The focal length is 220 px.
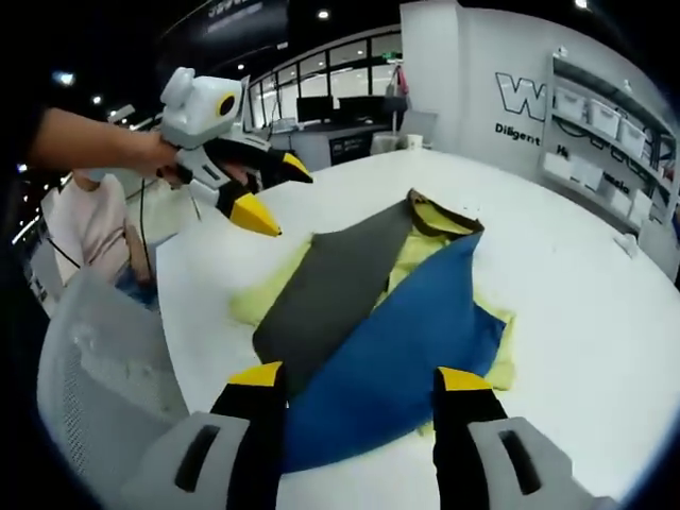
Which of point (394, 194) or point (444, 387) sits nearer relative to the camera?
point (444, 387)

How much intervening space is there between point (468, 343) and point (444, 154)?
99.9 centimetres

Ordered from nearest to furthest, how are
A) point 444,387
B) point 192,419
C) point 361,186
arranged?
point 192,419 → point 444,387 → point 361,186

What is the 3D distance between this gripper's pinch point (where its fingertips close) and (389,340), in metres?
0.075

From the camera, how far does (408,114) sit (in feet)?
6.448

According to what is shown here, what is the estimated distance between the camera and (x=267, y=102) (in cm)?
465.2

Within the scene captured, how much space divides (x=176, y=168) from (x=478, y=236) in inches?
15.37

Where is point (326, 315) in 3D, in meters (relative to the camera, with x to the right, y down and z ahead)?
(-0.028, 0.053, 0.237)

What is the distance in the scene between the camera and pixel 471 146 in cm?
204.6

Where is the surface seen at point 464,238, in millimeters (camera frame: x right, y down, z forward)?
(156, -39, 284)

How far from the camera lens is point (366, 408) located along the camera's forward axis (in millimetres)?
155

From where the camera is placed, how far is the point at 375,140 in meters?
2.076

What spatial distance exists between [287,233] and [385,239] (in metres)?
0.183

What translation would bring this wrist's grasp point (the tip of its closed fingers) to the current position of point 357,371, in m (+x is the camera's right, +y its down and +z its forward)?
(-0.007, 0.035, 0.051)

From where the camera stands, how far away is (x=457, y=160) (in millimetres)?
816

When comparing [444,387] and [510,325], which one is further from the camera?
[510,325]

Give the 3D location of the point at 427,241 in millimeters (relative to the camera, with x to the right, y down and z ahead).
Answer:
(118, -39, 338)

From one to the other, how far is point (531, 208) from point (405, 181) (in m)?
0.384

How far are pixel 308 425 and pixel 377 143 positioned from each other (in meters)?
2.418

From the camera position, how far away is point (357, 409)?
0.154 meters

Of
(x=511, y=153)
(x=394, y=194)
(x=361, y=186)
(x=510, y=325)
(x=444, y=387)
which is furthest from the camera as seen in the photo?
(x=511, y=153)

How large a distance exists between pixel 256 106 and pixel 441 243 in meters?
6.939

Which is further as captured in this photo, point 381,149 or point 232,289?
point 381,149

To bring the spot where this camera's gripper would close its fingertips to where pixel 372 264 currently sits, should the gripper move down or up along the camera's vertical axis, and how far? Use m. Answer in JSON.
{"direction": "up", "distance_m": 0.058}

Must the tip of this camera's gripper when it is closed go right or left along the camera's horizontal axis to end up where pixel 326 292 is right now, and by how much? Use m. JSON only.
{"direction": "left", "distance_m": 0.042}

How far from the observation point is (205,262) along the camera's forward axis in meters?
0.342

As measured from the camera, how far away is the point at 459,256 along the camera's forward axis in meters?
0.280
